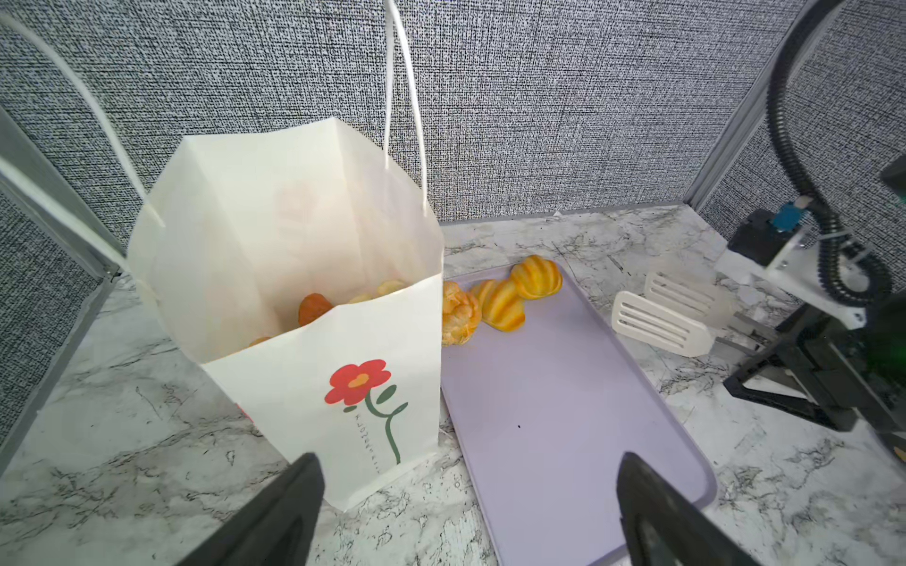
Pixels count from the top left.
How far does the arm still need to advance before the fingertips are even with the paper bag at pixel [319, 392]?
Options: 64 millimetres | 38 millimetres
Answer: 64 millimetres
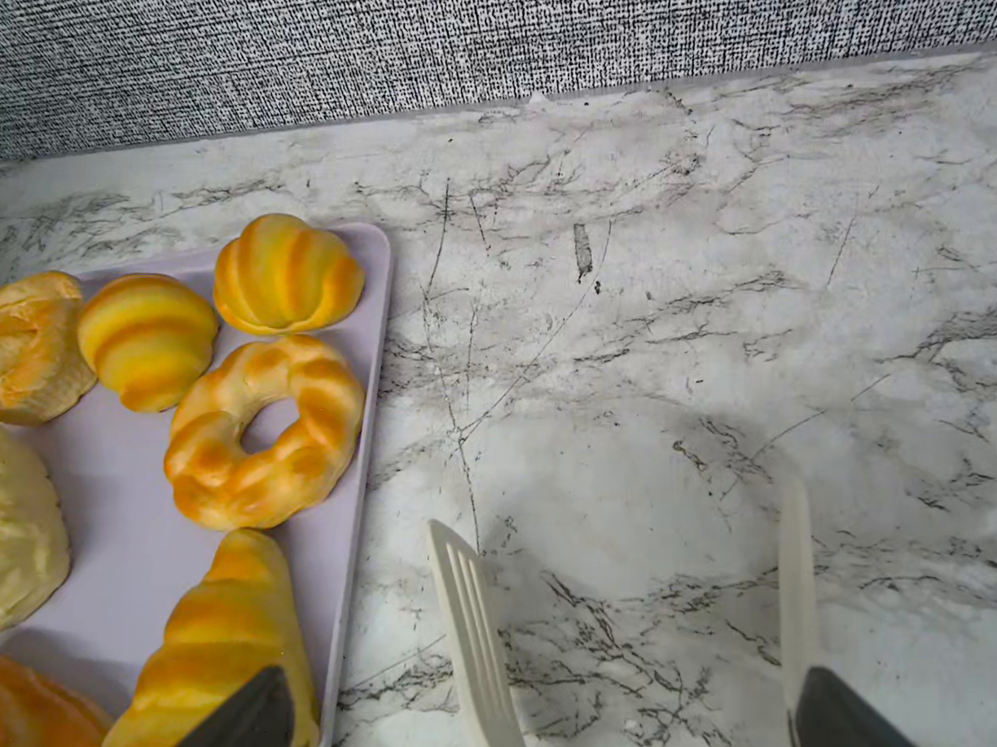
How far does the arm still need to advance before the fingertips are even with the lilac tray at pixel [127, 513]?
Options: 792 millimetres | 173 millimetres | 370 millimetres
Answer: 173 millimetres
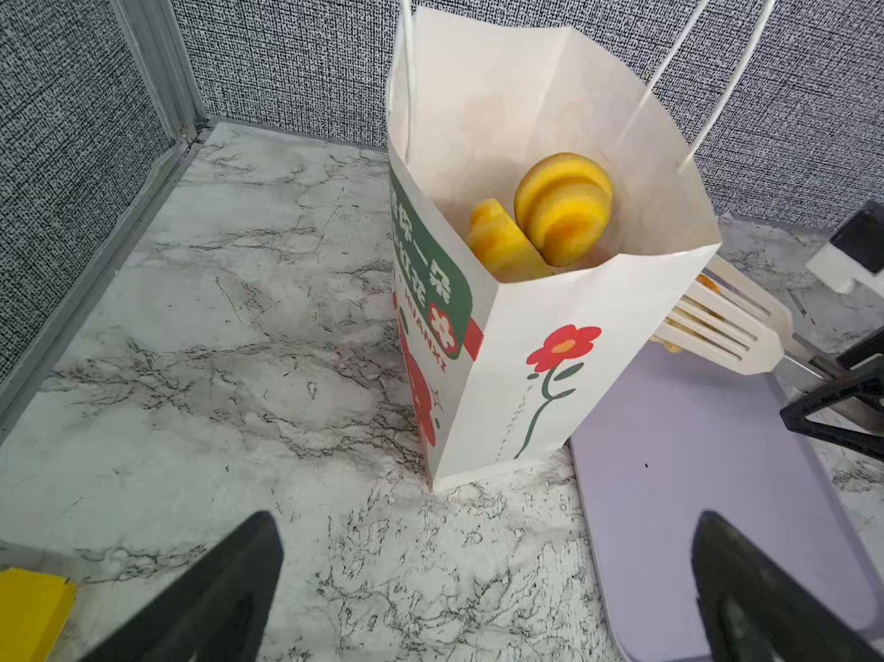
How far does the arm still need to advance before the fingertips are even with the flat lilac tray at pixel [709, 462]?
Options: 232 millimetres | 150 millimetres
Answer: 232 millimetres
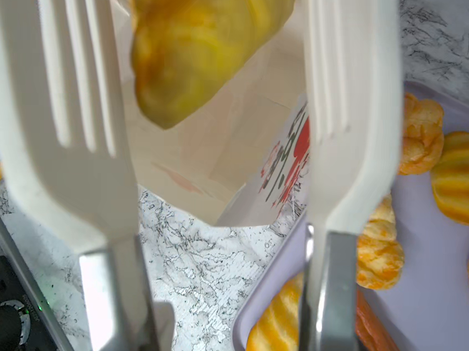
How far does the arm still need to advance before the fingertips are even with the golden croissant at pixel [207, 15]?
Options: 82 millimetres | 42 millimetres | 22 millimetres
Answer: 42 millimetres
